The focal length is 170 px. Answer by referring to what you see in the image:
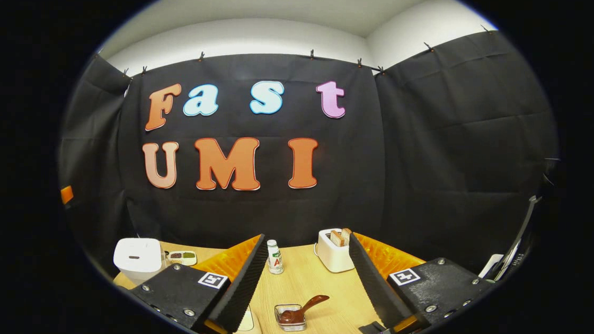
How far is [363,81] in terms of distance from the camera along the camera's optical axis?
1.032m

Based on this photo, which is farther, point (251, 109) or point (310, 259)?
point (251, 109)

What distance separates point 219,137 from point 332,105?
698mm

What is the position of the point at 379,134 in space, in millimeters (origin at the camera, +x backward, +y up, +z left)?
(-1032, 246, -550)

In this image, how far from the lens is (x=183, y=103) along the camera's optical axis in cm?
80.5

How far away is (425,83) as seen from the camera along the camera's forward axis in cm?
68.1

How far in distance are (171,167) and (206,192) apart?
278 millimetres

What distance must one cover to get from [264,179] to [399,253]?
2.796 feet

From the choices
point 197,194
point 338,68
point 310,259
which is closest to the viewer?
point 310,259

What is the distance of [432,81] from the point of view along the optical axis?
24.84 inches

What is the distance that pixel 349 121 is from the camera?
100.5 centimetres

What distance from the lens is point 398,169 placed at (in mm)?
938

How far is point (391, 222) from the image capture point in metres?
0.952

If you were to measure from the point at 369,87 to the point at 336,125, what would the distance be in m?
0.460

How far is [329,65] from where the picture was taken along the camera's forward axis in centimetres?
98.4

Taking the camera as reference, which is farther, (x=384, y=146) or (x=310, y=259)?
(x=384, y=146)

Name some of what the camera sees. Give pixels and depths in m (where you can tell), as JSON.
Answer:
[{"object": "shallow dish", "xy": [182, 257], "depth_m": 0.596}, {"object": "cooker", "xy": [136, 256]}, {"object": "small bottle", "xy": [274, 256], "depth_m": 0.597}, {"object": "dark brown wooden spoon", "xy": [314, 302]}, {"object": "white toaster", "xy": [334, 251], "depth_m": 0.572}, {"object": "small clear holder", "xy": [290, 318]}]

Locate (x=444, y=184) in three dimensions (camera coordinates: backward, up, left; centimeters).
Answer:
(-62.9, -11.1, -75.8)
